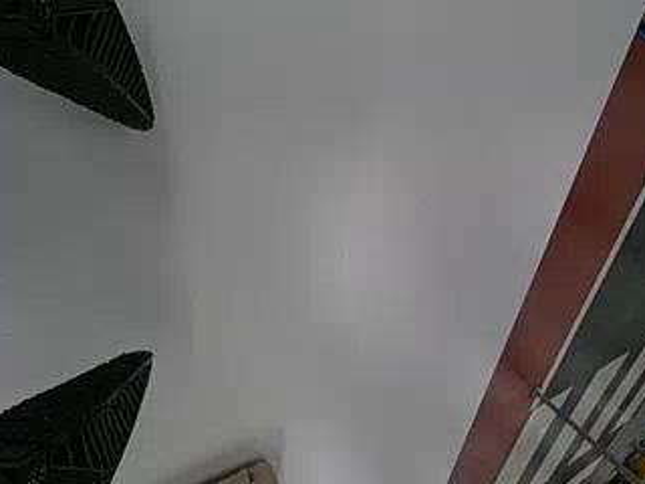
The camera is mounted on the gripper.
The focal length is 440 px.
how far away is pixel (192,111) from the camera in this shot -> 193 mm
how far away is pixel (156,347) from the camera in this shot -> 248 mm
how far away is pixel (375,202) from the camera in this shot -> 277 mm
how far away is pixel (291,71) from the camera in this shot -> 206 mm
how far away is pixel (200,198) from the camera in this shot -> 215 mm
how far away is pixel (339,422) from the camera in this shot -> 395 mm
